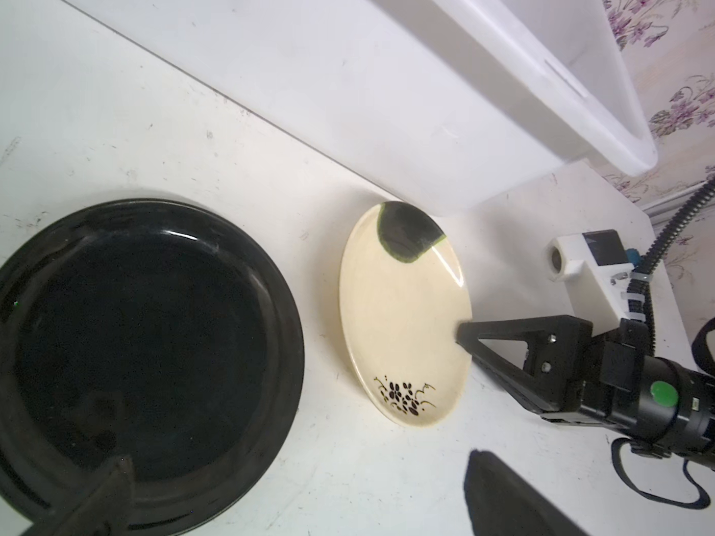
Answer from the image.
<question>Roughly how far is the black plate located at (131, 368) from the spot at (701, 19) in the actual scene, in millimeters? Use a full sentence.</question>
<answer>The Euclidean distance from the black plate located at (131, 368) to the spot at (701, 19) measures 756 millimeters.</answer>
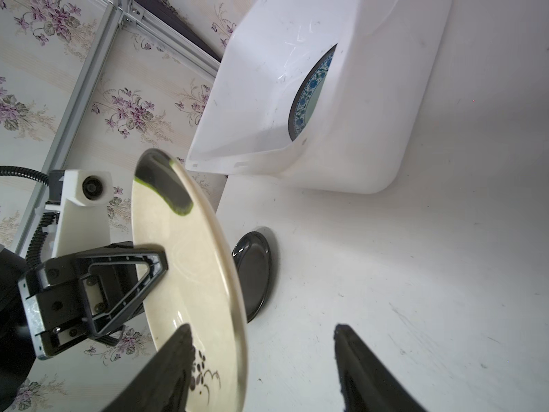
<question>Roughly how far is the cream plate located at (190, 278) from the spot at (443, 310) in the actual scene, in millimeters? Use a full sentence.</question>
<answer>The Euclidean distance from the cream plate located at (190, 278) to the spot at (443, 310) measures 202 millimeters.</answer>
